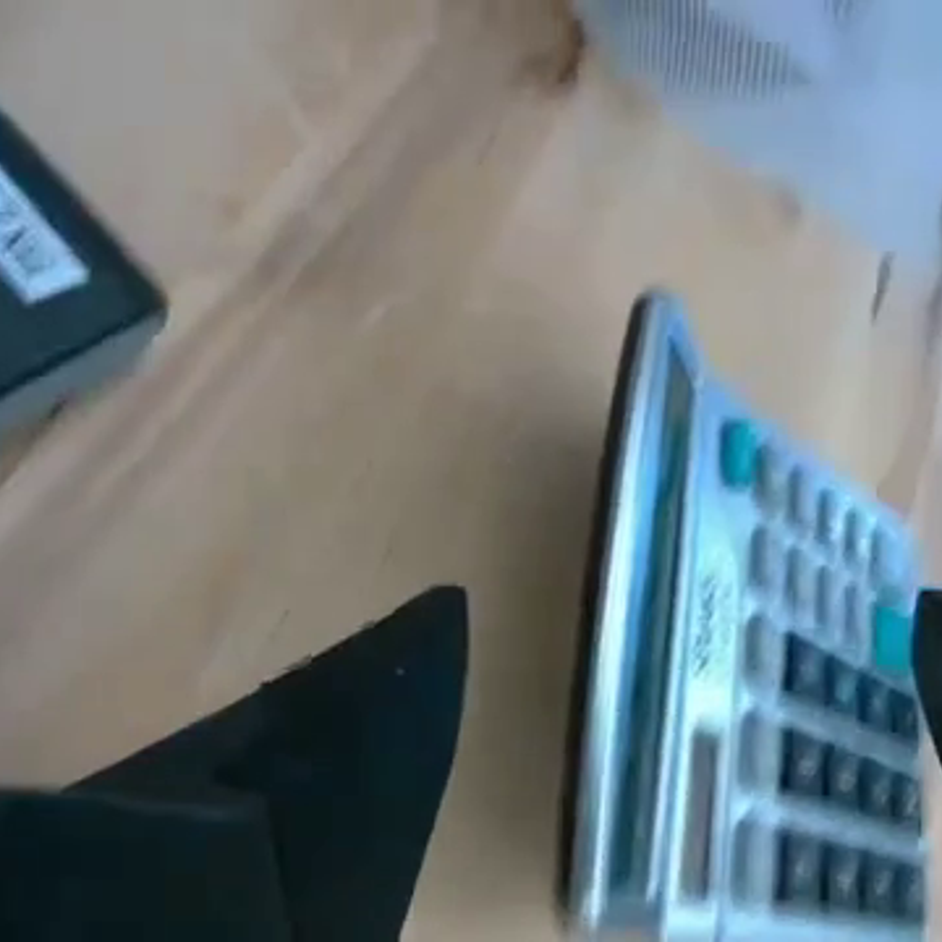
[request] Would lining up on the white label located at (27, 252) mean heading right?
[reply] No.
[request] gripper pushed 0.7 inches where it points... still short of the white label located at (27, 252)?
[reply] Yes.
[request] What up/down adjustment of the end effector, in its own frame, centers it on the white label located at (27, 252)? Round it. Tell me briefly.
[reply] Nudge it 2 inches up.
